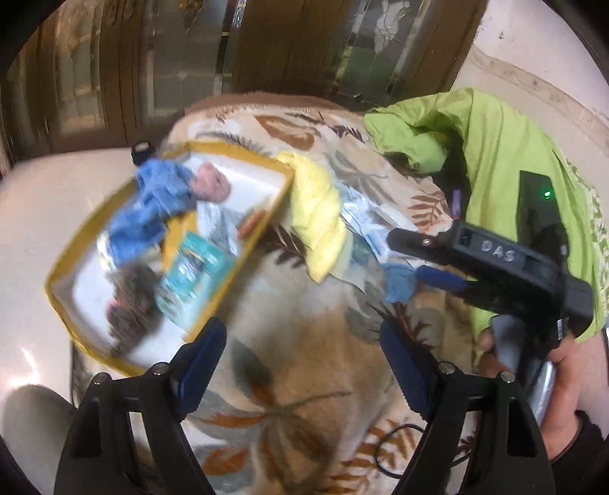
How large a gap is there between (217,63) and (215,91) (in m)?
0.148

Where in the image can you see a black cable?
(375, 454)

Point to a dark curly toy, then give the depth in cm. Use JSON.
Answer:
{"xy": [131, 300], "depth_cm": 15.2}

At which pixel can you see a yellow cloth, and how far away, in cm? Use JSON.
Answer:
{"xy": [315, 213], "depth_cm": 26.8}

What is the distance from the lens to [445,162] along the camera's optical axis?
17.12 inches

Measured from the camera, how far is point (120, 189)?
0.214 metres

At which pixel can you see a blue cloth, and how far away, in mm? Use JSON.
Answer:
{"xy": [152, 205], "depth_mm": 192}

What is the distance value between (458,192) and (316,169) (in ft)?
1.038

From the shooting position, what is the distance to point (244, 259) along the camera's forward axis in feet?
0.668

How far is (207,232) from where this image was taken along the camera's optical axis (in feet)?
0.697

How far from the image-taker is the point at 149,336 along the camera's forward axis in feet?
0.569

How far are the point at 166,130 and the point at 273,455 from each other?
1361 millimetres

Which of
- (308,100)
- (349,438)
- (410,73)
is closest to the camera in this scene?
(349,438)

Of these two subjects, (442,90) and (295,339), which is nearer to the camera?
(295,339)

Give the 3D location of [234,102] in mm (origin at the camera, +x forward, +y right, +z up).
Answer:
(478, -173, 383)

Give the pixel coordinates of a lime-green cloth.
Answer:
[495, 152]

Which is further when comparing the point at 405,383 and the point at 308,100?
the point at 308,100

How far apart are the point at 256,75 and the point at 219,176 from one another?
0.861 m

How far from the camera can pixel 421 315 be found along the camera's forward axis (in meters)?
0.258

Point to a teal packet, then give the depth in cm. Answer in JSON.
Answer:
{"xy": [190, 274], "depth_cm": 17.7}

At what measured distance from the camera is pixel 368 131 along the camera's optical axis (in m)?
0.534

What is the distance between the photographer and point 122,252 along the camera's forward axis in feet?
0.598

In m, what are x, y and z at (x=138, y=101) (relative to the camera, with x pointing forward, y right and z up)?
(0.774, -0.848, 0.795)
